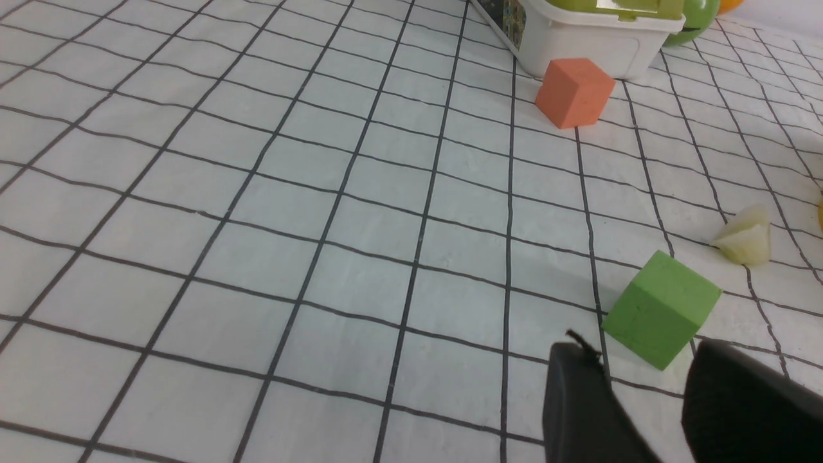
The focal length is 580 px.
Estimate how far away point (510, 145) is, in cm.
38.9
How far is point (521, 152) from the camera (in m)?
0.386
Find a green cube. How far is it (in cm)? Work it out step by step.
Position in the image: (663, 308)
Opposite edges: (632, 350), (690, 269)
Span in the image = √((690 - 632)² + (350 - 269)²) = 100 px
True span ≈ 4.7 cm
Depth = focal length · true span / span in the image = 580 · 4.7 / 100 = 27.3 cm
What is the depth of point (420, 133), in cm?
37.6
